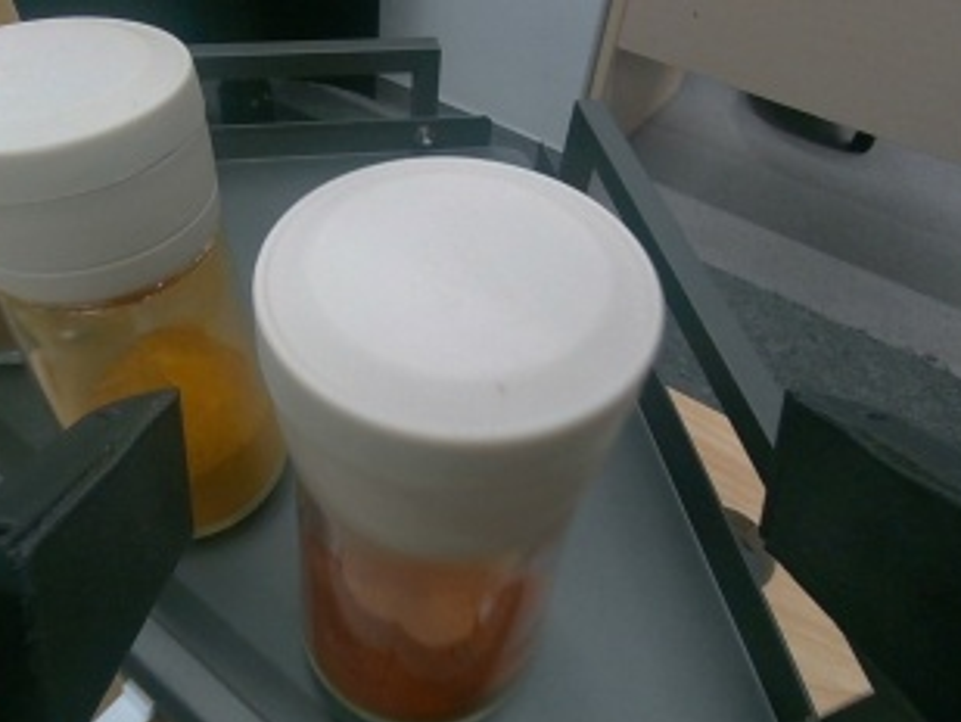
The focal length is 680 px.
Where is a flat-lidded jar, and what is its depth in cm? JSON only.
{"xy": [45, 116], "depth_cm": 11.2}
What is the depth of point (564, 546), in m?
0.202
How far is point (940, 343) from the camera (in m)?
1.226
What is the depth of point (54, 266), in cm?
12.3
